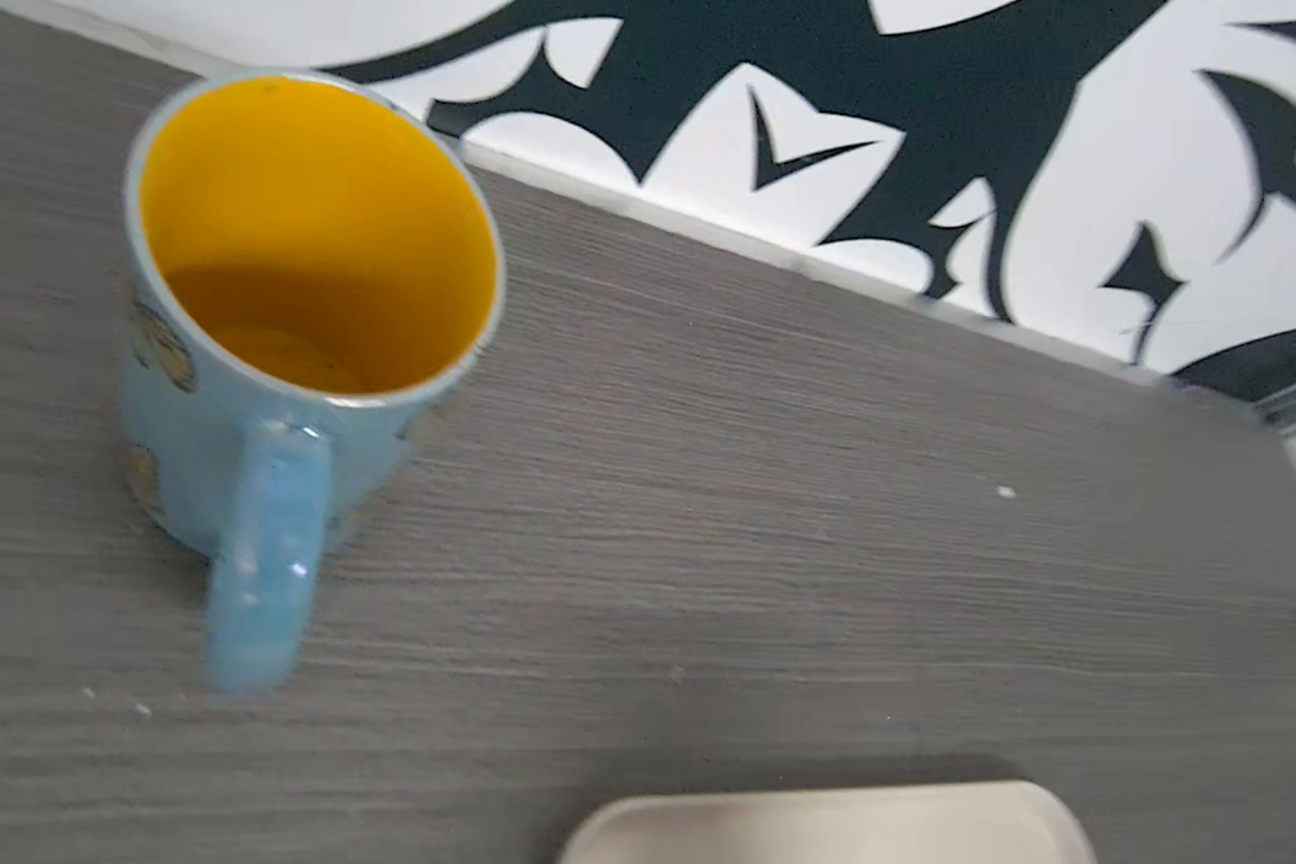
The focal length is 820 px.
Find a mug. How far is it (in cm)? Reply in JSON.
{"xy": [311, 229], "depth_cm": 22.5}
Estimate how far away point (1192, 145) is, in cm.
46.1
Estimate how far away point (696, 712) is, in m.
0.32
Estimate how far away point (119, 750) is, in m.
0.23
